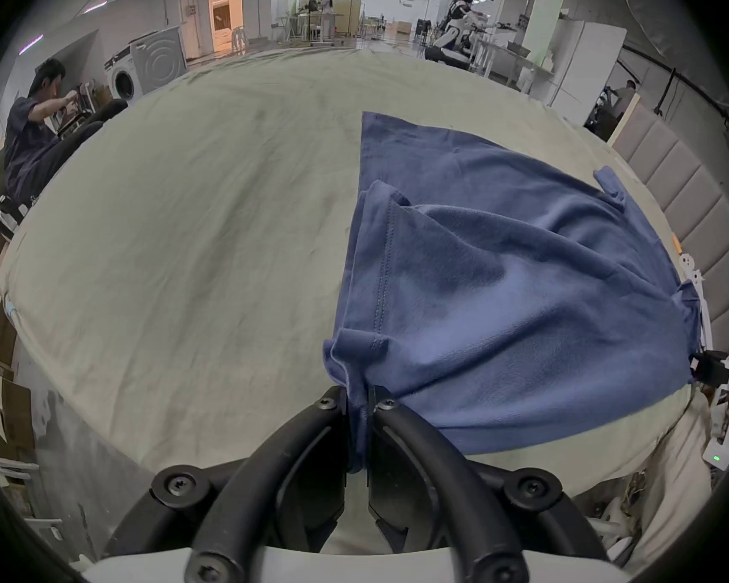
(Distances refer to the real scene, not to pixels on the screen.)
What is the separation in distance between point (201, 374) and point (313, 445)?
76mm

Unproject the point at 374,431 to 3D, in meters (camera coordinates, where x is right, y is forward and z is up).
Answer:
(0.004, 0.082, -0.053)

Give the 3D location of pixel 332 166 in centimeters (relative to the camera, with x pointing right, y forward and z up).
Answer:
(-2.7, 18.5, 10.6)

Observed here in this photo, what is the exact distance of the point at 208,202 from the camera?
15.6 centimetres

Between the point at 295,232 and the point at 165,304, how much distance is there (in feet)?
0.316

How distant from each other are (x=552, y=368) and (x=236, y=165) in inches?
11.37

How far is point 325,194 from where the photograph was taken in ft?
0.548

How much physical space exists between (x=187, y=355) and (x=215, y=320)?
1.00 inches

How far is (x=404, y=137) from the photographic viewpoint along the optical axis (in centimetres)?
21.4

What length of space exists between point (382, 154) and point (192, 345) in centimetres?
21.2

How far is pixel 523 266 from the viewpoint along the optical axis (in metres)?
0.150

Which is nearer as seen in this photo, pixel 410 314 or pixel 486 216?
pixel 410 314

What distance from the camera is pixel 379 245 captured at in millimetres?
140

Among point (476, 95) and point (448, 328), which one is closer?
point (448, 328)

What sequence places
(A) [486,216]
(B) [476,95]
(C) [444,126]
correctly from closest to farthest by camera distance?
(A) [486,216] < (C) [444,126] < (B) [476,95]

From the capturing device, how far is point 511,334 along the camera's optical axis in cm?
12.1

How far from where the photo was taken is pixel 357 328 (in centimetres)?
12.1

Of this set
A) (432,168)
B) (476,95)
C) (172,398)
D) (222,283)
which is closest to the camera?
(172,398)

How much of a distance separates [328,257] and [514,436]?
0.156 m

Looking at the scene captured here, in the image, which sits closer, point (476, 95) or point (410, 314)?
point (410, 314)

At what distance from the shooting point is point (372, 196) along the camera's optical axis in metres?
0.155

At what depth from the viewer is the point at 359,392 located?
0.104 metres

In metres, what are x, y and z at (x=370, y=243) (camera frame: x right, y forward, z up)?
(0.003, 0.139, 0.028)
